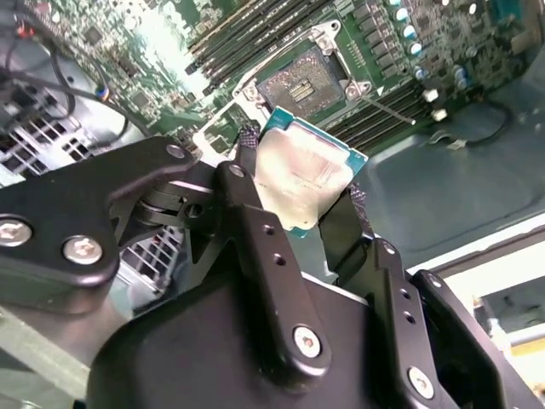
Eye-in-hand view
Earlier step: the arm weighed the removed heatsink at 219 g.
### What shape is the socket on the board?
Roughly square

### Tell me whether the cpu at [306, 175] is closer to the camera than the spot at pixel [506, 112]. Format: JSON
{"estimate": true}

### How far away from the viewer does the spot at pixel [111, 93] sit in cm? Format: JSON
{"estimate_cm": 29.4}

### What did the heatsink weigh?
The heatsink weighed 219 g.

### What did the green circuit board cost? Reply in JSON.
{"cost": null, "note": "can't tell from the photo"}

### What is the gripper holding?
A CPU chip

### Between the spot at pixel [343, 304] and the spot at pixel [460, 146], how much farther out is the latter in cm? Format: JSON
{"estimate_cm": 17.7}

